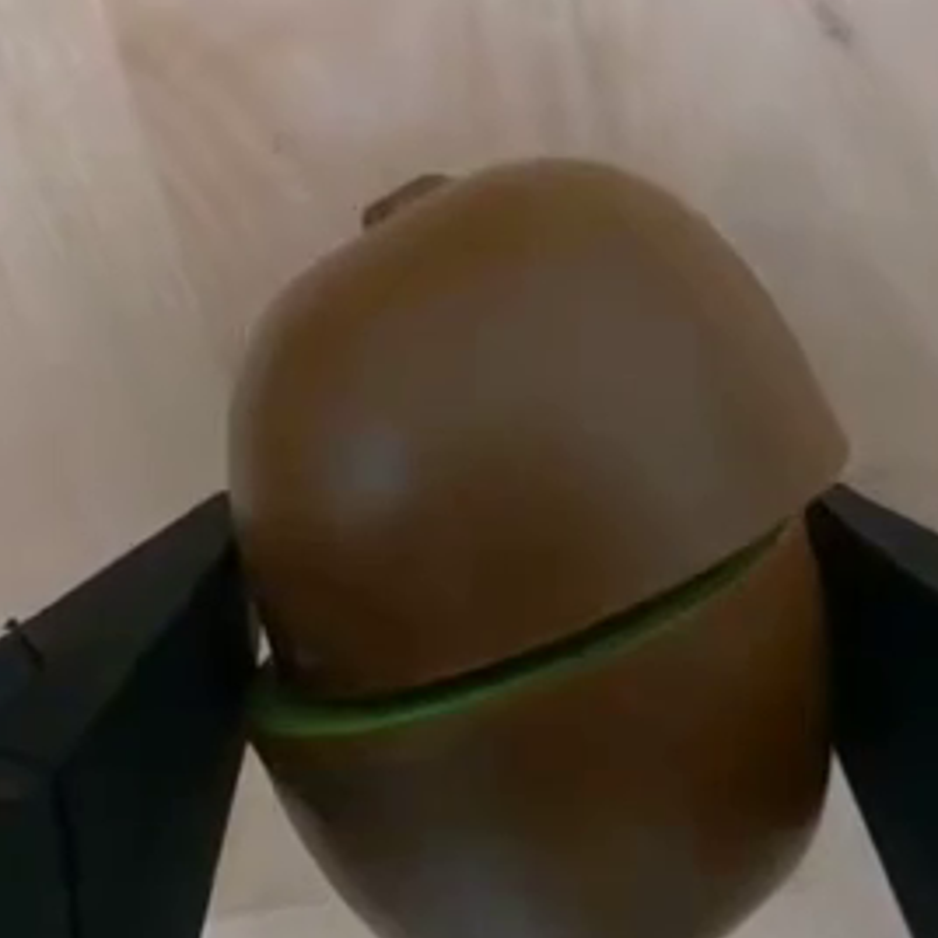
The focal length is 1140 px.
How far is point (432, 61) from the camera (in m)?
0.116
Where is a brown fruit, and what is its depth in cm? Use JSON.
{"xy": [526, 547], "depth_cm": 8.1}
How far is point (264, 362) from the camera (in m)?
0.093
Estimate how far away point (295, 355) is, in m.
0.090
